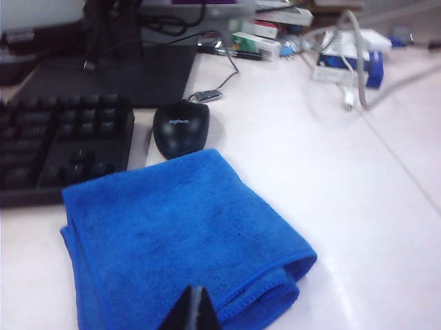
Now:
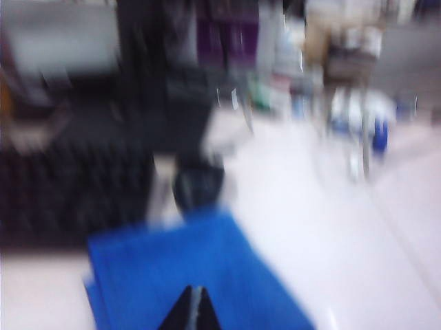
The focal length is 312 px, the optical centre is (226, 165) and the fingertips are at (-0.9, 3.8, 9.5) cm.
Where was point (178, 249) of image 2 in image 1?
[160, 188]
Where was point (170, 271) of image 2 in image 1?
[154, 212]
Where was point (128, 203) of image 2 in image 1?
[105, 154]
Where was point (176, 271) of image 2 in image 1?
[161, 212]
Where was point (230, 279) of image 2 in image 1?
[219, 213]
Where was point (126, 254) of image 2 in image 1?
[104, 198]
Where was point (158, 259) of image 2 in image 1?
[140, 202]
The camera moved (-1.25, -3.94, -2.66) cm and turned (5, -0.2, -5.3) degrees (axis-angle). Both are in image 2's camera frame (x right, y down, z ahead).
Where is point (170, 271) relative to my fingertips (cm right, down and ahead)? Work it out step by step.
Same point in image 1: (154, 212)
Lens distortion: small
With the camera's turn undone = (154, 212) rotated by (-5, 0.2, 5.3) degrees = (149, 233)
Parallax in y = 233 - 271 = -38 px
Pixels from centre = 233 - 165 = 68 px
Depth = (focal length * move down - pixels from centre * move ahead) / parallax = (312 * (-3.94) - 68 * (-2.66)) / (-38) = (-1229.28 - (-180.88)) / (-38) = -1048.4 / (-38) = 27.6 cm
Right of the camera = (x - centre x) * depth / focal length = (170 - 226) * 27.6 / 312 = -5.0 cm
Down from the camera = (y - centre y) * depth / focal length = (271 - 165) * 27.6 / 312 = 9.4 cm
Offset = (right, down, depth) - fingertips = (-5.0, 9.4, 27.6) - (-0.9, 3.8, 9.5) = (-4.1, 5.6, 18.1) cm
Between the fingers? no
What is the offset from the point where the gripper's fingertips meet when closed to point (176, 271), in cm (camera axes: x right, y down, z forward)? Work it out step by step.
Same point in image 1: (161, 212)
Lens distortion: small
With the camera's turn undone = (161, 212) rotated by (-5, 0.2, 5.3) degrees = (156, 234)
Parallax in y = 234 - 271 = -37 px
Pixels from centre = 234 - 165 = 69 px
Depth = (focal length * move down - pixels from centre * move ahead) / parallax = (312 * (-3.94) - 69 * (-2.66)) / (-37) = (-1229.28 - (-183.54)) / (-37) = -1045.74 / (-37) = 28.3 cm
Right of the camera = (x - centre x) * depth / focal length = (176 - 226) * 28.3 / 312 = -4.5 cm
Down from the camera = (y - centre y) * depth / focal length = (271 - 165) * 28.3 / 312 = 9.6 cm
Offset = (right, down, depth) - fingertips = (-4.5, 9.6, 28.3) - (-0.9, 3.8, 9.5) = (-3.6, 5.8, 18.8) cm
Between the fingers? no
